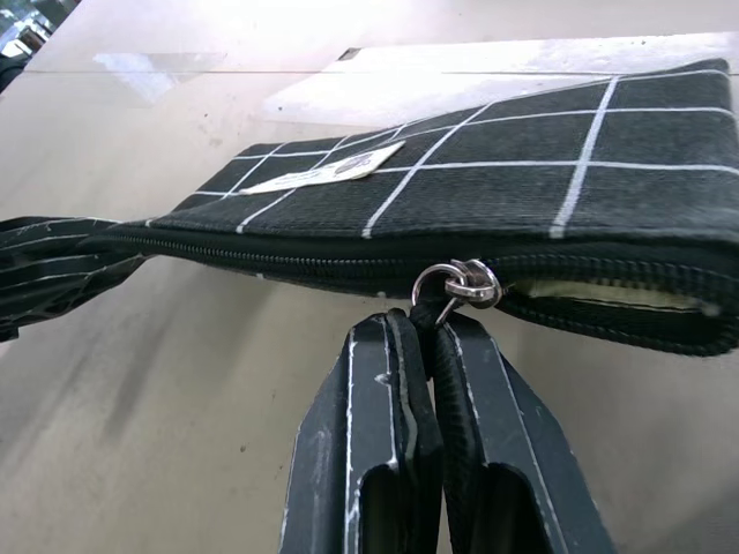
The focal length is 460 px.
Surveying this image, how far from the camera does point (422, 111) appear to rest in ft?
0.724

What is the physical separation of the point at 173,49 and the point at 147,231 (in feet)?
1.011

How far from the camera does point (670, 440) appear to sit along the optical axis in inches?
4.61

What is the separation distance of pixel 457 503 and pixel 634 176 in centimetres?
7.1

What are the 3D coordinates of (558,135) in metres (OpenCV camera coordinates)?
(0.050, -0.036, 0.115)

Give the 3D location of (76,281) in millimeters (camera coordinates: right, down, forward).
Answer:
(-105, 1, 166)

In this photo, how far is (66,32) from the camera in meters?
0.530

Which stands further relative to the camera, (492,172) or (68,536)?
(68,536)

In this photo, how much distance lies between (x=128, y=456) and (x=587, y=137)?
0.699 ft

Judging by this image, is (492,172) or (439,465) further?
(492,172)

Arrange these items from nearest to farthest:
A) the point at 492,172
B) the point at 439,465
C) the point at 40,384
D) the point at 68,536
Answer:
the point at 439,465 < the point at 492,172 < the point at 68,536 < the point at 40,384

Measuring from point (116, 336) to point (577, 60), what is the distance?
0.259 meters

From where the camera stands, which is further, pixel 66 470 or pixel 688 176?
pixel 66 470

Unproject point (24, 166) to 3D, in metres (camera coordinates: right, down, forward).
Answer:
(-0.302, -0.099, 0.400)

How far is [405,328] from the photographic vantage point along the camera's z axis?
83 mm

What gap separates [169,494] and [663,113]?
8.25 inches

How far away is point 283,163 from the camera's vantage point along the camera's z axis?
18.6 centimetres

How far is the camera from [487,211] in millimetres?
92

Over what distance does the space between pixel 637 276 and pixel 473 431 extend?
3.8cm

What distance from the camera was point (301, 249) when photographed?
0.110 m

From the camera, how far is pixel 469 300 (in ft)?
0.278

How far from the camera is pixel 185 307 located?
0.732 feet

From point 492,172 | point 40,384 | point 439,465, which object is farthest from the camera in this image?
point 40,384
